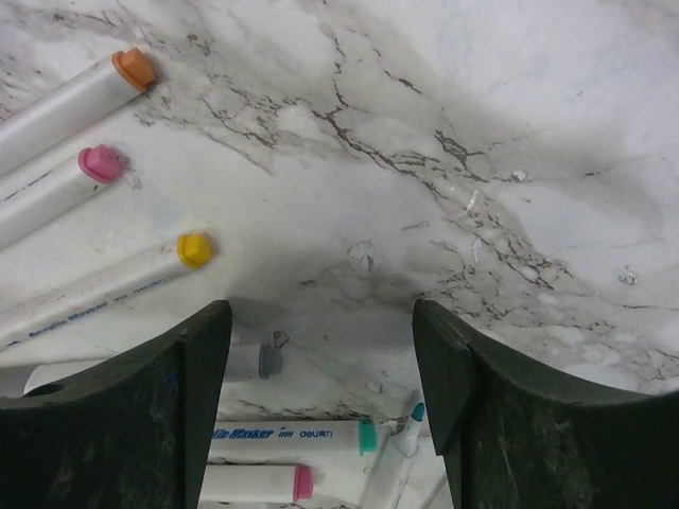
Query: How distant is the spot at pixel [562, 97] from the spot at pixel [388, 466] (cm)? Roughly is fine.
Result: 15 cm
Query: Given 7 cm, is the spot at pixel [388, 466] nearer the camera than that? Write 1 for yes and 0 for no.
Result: 0
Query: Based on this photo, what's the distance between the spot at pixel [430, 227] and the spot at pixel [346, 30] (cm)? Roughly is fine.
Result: 7 cm
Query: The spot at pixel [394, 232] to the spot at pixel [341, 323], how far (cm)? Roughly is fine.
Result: 4 cm
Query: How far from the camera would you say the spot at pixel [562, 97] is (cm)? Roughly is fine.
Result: 14 cm
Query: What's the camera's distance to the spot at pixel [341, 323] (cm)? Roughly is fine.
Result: 16 cm
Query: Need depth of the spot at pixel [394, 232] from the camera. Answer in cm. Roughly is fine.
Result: 15 cm
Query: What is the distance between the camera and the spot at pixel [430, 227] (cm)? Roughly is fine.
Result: 15 cm
